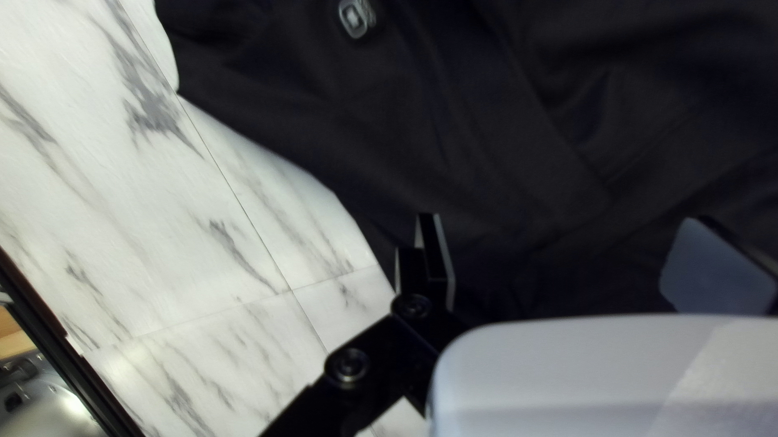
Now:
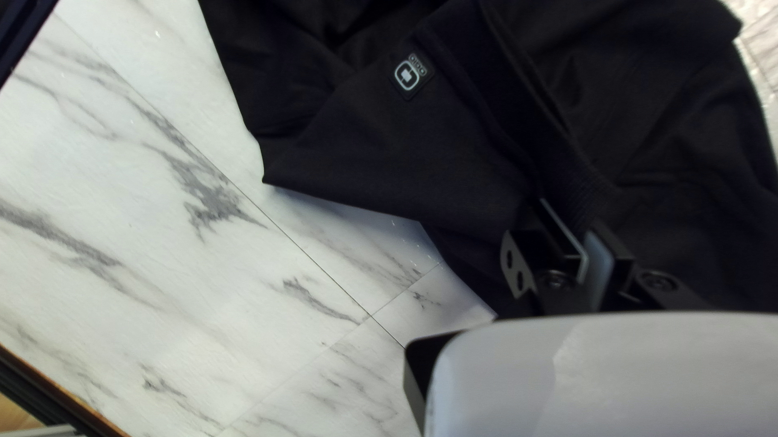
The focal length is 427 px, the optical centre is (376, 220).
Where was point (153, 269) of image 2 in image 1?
[85, 159]
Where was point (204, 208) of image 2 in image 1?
[143, 113]
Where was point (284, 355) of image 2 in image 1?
[198, 294]
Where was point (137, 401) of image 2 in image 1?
[59, 281]
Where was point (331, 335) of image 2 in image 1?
[247, 294]
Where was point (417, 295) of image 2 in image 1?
[344, 289]
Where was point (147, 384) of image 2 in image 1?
[69, 269]
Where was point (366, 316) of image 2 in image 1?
[286, 289]
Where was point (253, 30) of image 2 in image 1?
out of view
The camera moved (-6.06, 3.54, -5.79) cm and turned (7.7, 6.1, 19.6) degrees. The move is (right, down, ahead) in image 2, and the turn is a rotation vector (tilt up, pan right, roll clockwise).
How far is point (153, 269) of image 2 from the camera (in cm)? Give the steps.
In image 1: (85, 159)
Lens distortion: small
With the camera's turn undone = (85, 159) rotated by (-7.7, -6.1, -19.6) degrees = (18, 331)
Shift in x = 18 − 153 = -135 px
Pixels from centre = 18 − 376 = -358 px
Depth = (focal length × move right − pixels from centre × move ahead) ÷ shift = (427 × (-6.06) − (-358) × (-5.79)) ÷ (-135) = (-2587.62 − 2072.82) ÷ (-135) = -4660.44 ÷ (-135) = 34.5 cm
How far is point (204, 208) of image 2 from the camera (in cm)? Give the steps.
In image 1: (143, 113)
Lens distortion: small
With the camera's turn undone = (143, 113) rotated by (-7.7, -6.1, -19.6) degrees = (70, 262)
Shift in x = 70 − 204 = -134 px
Pixels from centre = 70 − 376 = -306 px
Depth = (focal length × move right − pixels from centre × move ahead) ÷ shift = (427 × (-6.06) − (-306) × (-5.79)) ÷ (-134) = (-2587.62 − 1771.74) ÷ (-134) = -4359.36 ÷ (-134) = 32.5 cm
